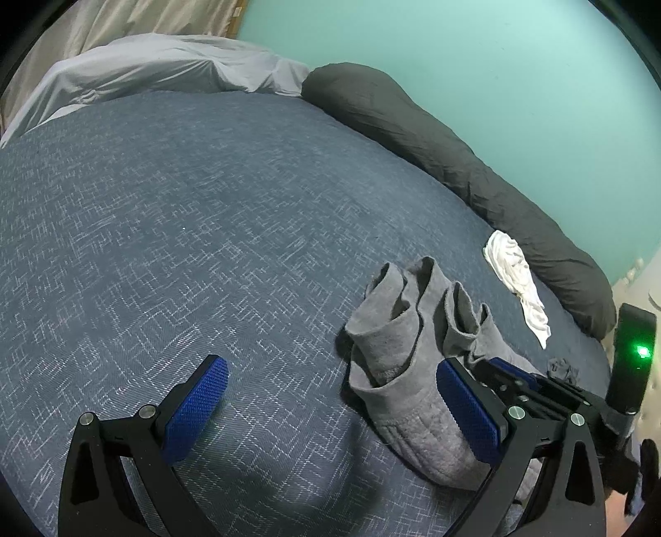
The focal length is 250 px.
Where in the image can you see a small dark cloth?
(562, 367)

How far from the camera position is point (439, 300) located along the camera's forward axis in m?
0.20

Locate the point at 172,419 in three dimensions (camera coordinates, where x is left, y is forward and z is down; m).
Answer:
(0.051, 0.061, 0.044)

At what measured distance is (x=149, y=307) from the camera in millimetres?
143

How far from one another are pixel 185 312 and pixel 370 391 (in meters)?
0.14

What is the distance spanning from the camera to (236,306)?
18.1cm

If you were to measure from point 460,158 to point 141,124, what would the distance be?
90.4 centimetres

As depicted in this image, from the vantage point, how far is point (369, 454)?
154 mm

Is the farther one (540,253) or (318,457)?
(540,253)

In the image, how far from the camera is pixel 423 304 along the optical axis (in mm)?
200

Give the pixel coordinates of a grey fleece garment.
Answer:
(393,355)

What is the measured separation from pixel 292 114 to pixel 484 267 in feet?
2.11

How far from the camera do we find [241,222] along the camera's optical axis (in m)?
0.24

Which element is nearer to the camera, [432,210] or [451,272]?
[451,272]

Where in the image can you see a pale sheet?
(144,66)

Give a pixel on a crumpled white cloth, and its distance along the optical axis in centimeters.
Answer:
(516, 284), 52.0 centimeters

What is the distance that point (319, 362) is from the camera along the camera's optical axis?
0.18 m

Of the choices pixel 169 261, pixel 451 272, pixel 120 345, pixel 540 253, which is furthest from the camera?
pixel 540 253

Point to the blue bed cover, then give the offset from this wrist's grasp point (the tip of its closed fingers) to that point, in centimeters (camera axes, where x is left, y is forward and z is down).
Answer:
(186, 215), offset (13.8, 7.9, -9.7)

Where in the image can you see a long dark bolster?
[454,144]

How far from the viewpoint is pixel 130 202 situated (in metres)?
0.18

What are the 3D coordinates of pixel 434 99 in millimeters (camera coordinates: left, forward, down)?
(-449, 834, -792)

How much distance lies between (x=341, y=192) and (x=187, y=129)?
287 mm
